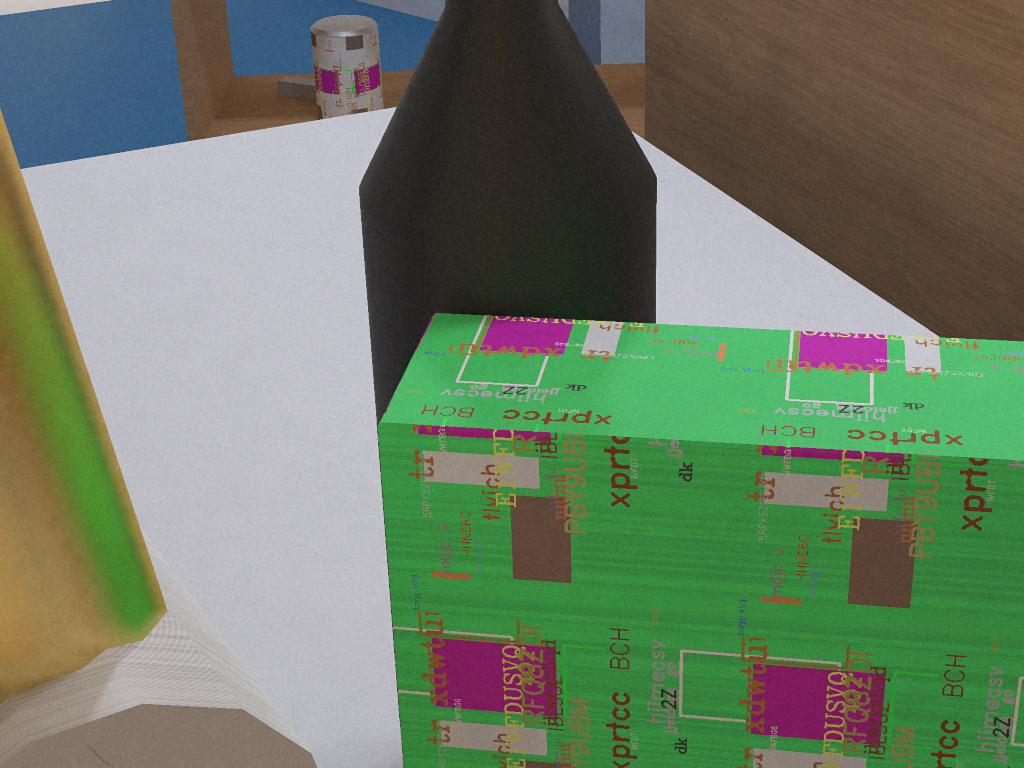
Question: Which is further into the scene, the spot at pixel <745, 23> or the spot at pixel <367, 441>?
Answer: The spot at pixel <745, 23>

Question: What depth does the camera see the spot at pixel <394, 743> at?
Answer: 0.651 m

Question: Compare the depth of the spot at pixel <868, 733> and the spot at pixel <41, 599>; which is closer to the camera?
Answer: The spot at pixel <41, 599>

Question: In this picture, how far from the camera is the spot at pixel <844, 521>?
Answer: 0.418 m

Question: The spot at pixel <184, 615> is less than 0.2 m from camera, true? Return a boolean.
Answer: False

